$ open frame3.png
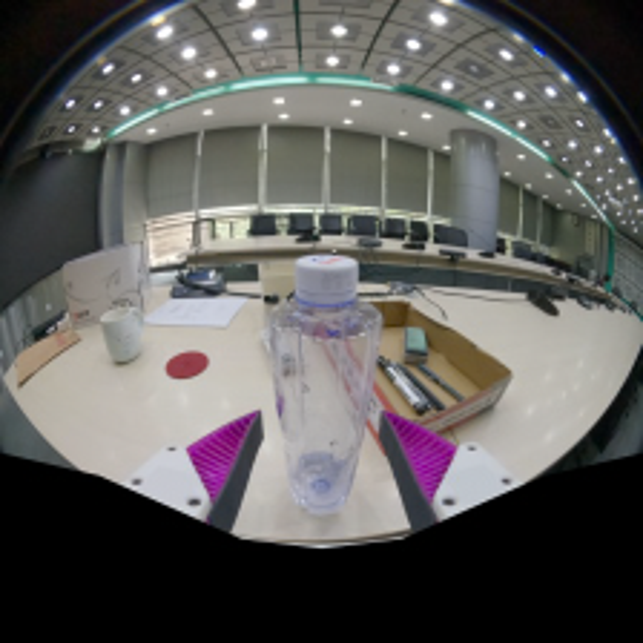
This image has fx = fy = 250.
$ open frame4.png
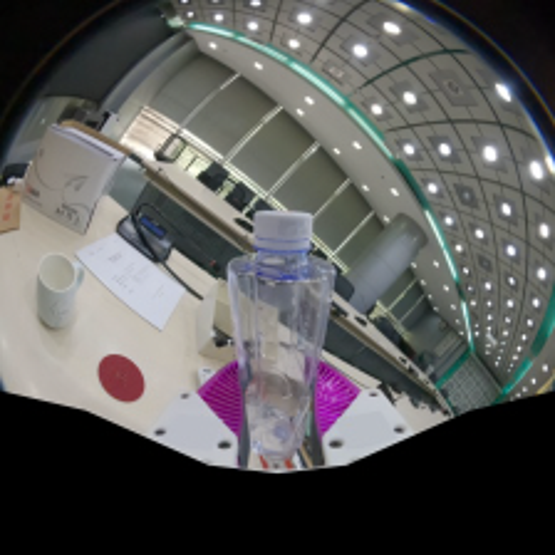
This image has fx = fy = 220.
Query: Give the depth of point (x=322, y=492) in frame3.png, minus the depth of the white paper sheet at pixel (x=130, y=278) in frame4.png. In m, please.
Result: -0.3m
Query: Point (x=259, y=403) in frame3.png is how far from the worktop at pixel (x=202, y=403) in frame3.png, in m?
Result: roughly 0.1m
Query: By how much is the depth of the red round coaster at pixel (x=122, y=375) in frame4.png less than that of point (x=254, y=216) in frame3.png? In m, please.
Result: 4.2m
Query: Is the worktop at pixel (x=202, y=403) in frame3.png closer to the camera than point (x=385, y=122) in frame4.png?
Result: yes
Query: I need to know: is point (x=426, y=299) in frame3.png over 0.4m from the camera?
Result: yes
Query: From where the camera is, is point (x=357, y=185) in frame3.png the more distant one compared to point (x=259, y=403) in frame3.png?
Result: yes
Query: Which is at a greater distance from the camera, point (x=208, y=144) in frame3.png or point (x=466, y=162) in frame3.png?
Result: point (x=208, y=144) in frame3.png
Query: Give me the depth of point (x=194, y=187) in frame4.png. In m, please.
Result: roughly 1.9m
